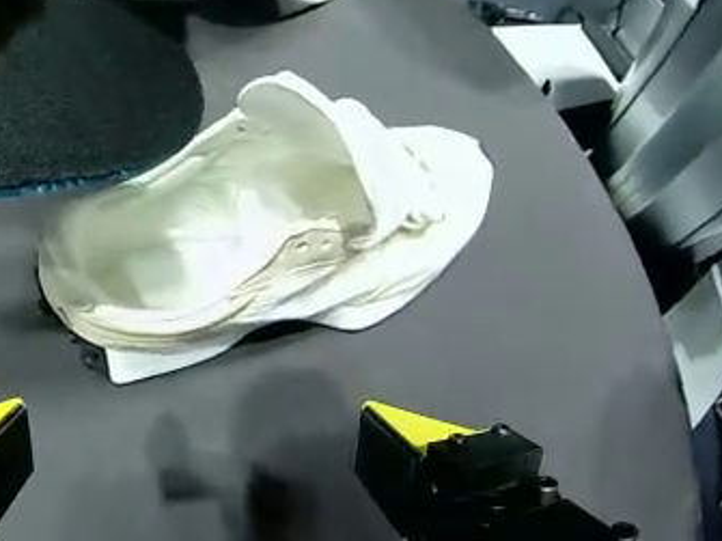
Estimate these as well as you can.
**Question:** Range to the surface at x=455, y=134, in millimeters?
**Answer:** Approximately 298 millimeters.

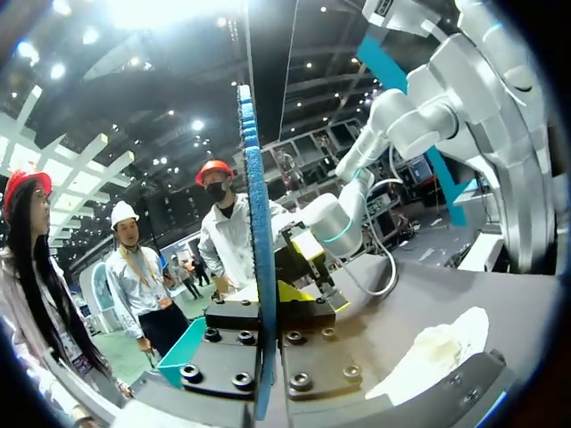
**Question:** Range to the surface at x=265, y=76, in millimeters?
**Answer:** Approximately 3675 millimeters.

